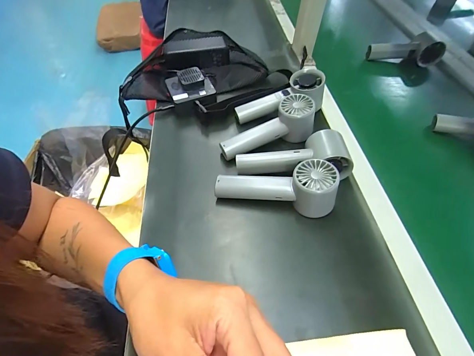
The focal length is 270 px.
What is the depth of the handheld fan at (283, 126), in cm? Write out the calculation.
Edges: (227, 160), (313, 100)
Physical size ≈ 16.9 cm
Size in the image = √((313 − 227)² + (160 − 100)²) = 105 px
Distance from the camera = focal length × physical size / size in the image = 270 × 16.9 / 105 = 43.5 cm
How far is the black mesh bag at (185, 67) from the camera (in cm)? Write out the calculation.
Edges: (119, 104), (291, 71)
Physical size ≈ 33.4 cm
Size in the image = √((291 − 119)² + (104 − 71)²) = 175 px
Distance from the camera = focal length × physical size / size in the image = 270 × 33.4 / 175 = 51.5 cm
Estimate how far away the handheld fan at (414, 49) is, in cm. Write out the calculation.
Edges: (368, 45), (443, 55)
Physical size ≈ 17.0 cm
Size in the image = √((443 − 368)² + (55 − 45)²) = 76 px
Distance from the camera = focal length × physical size / size in the image = 270 × 17.0 / 76 = 60.4 cm
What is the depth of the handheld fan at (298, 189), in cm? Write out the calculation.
Edges: (218, 175), (335, 200)
Physical size ≈ 16.0 cm
Size in the image = √((335 − 218)² + (200 − 175)²) = 120 px
Distance from the camera = focal length × physical size / size in the image = 270 × 16.0 / 120 = 36.0 cm
